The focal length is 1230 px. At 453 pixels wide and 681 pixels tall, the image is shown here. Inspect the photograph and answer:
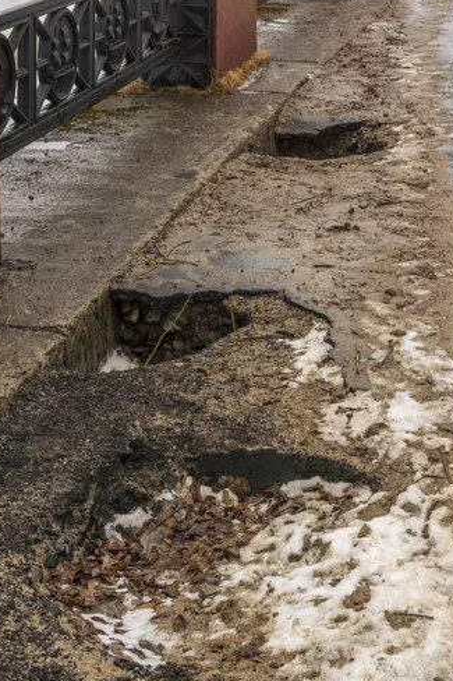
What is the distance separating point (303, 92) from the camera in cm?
867

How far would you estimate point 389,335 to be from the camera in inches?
183

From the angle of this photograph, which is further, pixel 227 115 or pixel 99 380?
pixel 227 115

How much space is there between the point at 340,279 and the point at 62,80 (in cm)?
194

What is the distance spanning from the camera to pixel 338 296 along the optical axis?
16.4ft

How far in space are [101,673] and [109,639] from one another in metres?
0.22

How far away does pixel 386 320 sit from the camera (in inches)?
189

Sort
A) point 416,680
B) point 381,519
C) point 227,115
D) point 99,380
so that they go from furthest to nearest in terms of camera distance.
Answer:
1. point 227,115
2. point 99,380
3. point 381,519
4. point 416,680

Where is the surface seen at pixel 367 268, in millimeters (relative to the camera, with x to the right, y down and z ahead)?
(614, -313, 5342)

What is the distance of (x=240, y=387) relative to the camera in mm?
4257

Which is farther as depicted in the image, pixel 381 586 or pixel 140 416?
pixel 140 416

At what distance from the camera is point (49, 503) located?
358 centimetres

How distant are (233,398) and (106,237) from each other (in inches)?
63.7

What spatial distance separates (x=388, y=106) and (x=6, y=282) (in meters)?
4.13

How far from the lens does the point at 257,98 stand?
27.0 feet

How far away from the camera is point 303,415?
407 centimetres

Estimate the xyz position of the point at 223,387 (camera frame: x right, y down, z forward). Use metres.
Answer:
(-0.01, 0.16, 4.26)

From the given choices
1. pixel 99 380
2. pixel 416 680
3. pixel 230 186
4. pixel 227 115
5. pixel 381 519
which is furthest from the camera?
pixel 227 115

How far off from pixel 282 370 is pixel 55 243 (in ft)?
5.02

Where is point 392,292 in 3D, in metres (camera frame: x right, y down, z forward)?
(0.68, -0.20, 5.05)

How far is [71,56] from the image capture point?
6.20m

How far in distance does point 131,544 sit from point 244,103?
16.2 ft

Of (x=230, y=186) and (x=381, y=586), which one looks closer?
(x=381, y=586)
